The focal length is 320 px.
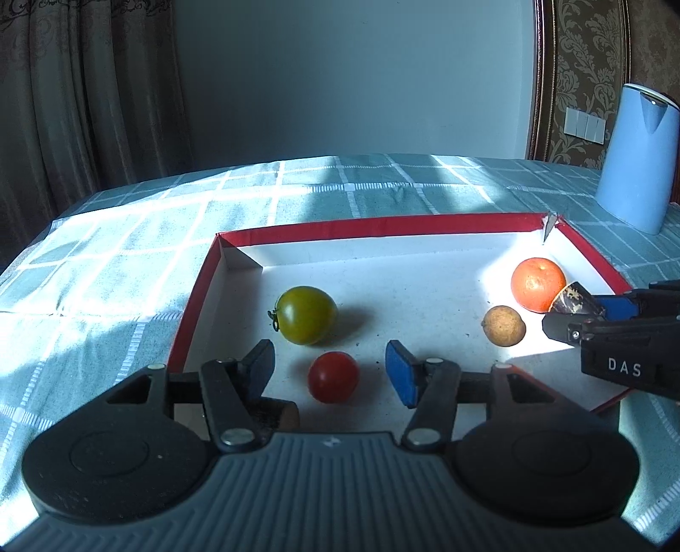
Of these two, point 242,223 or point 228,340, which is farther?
point 242,223

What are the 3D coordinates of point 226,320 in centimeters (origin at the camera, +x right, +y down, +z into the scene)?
(-7.2, 3.5, 20.6)

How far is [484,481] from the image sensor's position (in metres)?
0.043

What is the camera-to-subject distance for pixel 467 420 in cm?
13.9

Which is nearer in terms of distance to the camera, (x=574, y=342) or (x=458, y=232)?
(x=574, y=342)

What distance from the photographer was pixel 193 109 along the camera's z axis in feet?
3.284

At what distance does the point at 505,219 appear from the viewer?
26.0 cm

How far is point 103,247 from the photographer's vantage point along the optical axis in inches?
11.83

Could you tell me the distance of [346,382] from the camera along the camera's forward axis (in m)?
0.144

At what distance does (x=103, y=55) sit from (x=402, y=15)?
0.887 m

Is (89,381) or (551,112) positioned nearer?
(89,381)

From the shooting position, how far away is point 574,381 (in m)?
0.149

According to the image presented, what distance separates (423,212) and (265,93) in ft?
2.891

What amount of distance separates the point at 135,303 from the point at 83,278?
0.327ft

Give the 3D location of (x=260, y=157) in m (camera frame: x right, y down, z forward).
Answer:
(-0.261, -0.409, 1.089)

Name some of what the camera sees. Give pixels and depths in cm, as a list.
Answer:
- red tomato (332, 377): 14.2 cm
- tray (374, 222): 25.1 cm
- green tomato (305, 314): 17.0 cm

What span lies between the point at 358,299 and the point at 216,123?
3.541 ft

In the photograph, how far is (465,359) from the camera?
0.570ft
